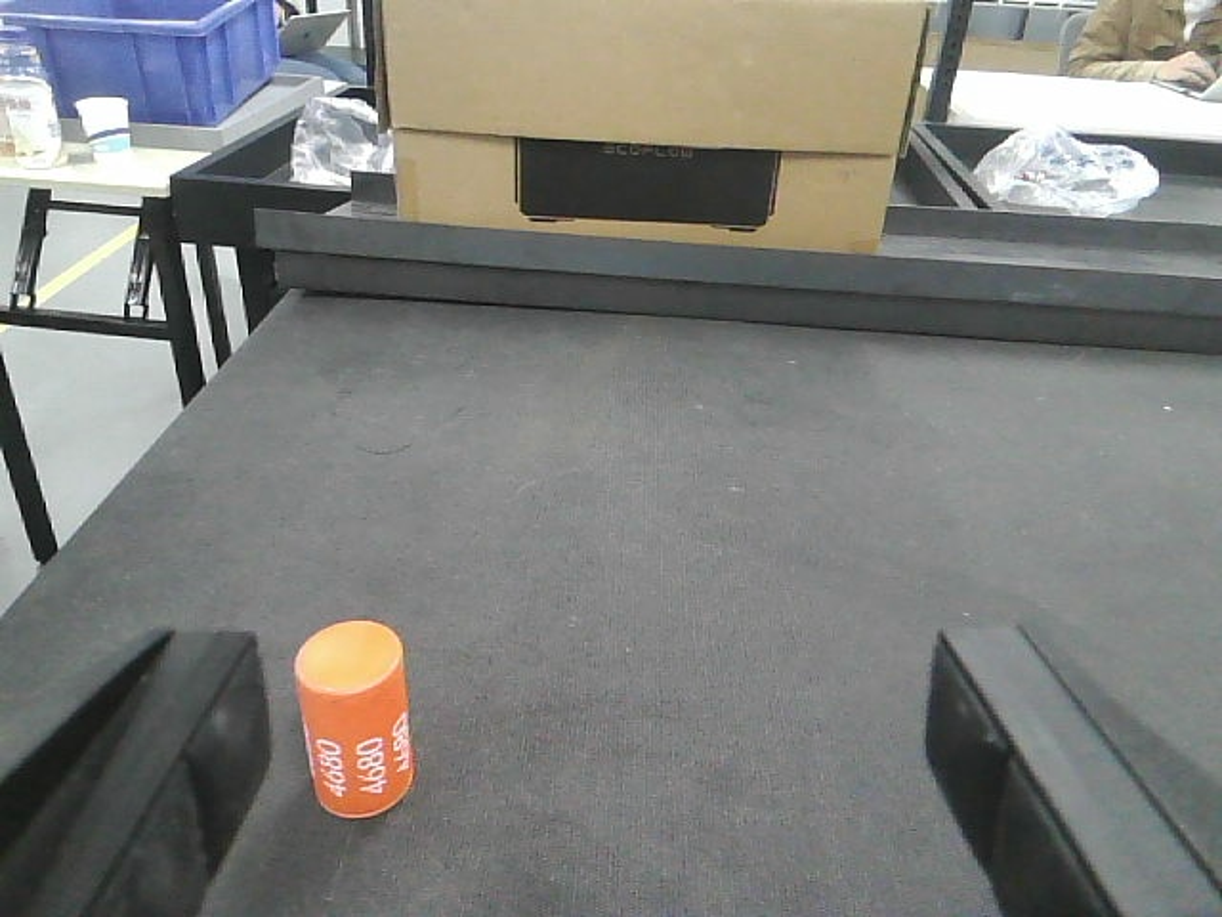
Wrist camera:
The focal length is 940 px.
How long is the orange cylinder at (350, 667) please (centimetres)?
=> 8.7 cm.
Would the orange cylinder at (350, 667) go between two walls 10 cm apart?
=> Yes.
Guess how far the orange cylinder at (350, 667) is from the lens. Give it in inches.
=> 15.6 in.
